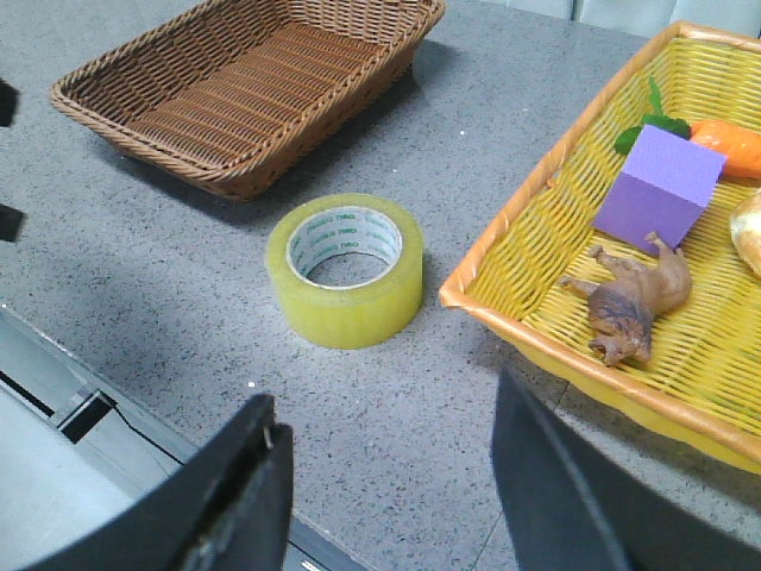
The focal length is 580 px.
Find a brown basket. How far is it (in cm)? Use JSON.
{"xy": [222, 94], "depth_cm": 61.3}
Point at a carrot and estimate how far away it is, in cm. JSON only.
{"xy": [730, 139], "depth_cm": 45.6}
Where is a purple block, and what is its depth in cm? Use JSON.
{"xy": [661, 190], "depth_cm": 39.5}
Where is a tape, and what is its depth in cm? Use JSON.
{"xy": [354, 315], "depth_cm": 38.1}
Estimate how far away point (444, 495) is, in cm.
33.7
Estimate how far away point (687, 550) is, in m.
0.062
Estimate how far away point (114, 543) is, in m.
0.067
